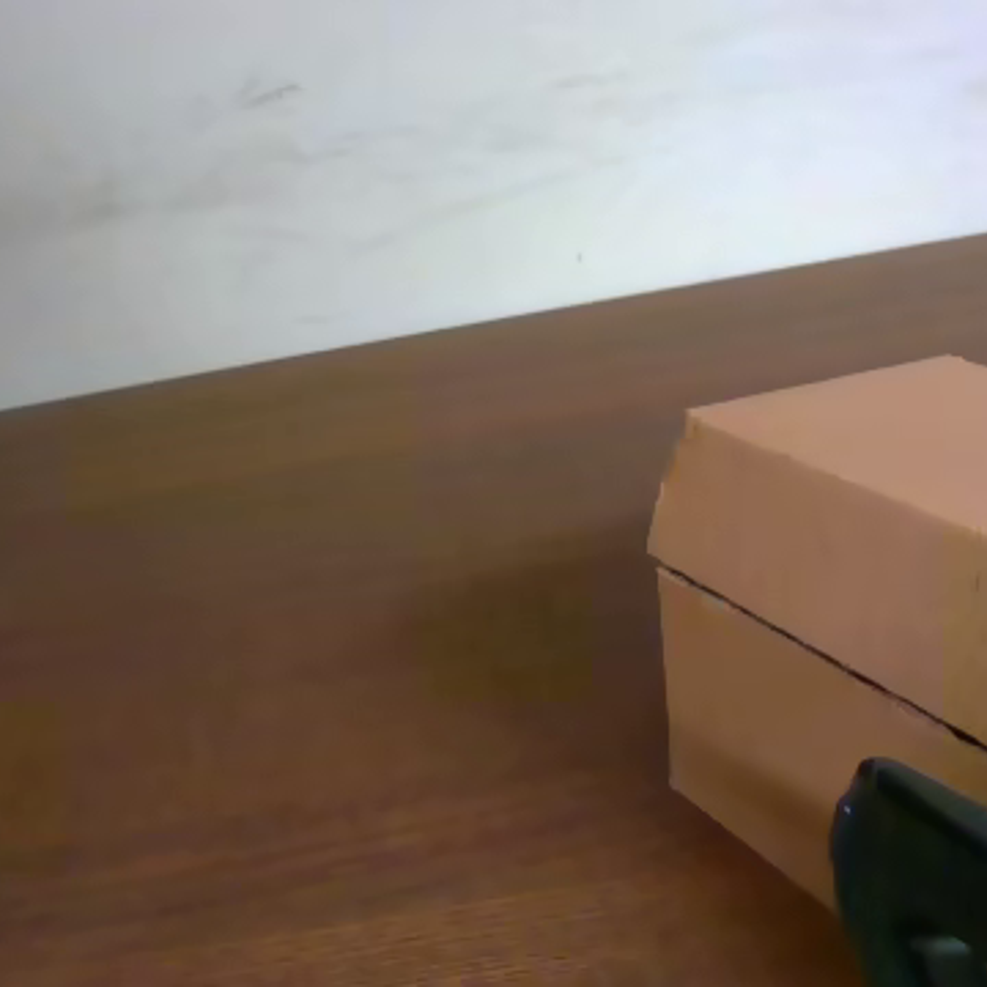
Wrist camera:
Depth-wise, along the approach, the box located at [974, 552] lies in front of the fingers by 7.3 centimetres.
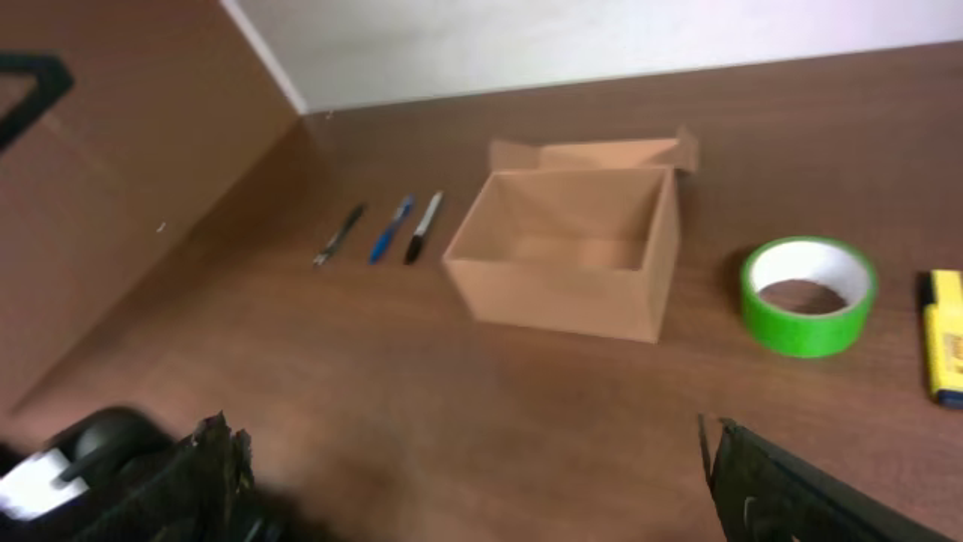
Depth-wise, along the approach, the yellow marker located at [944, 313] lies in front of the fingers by 24.8 centimetres.
